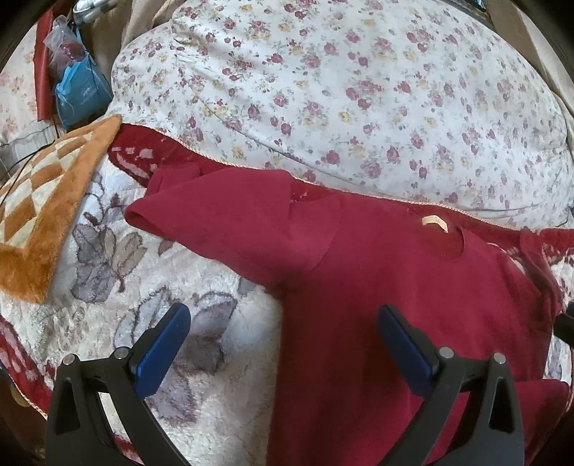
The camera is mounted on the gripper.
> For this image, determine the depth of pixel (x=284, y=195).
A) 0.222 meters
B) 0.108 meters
A
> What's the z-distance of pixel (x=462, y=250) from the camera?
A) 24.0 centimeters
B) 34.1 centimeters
A
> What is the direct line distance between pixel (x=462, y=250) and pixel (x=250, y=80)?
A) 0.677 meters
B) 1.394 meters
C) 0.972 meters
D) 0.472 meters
D
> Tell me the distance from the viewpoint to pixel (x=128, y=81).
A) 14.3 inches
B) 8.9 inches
A
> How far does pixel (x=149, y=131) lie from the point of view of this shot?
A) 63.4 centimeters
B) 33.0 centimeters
B
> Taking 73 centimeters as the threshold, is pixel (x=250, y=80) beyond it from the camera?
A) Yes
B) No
B
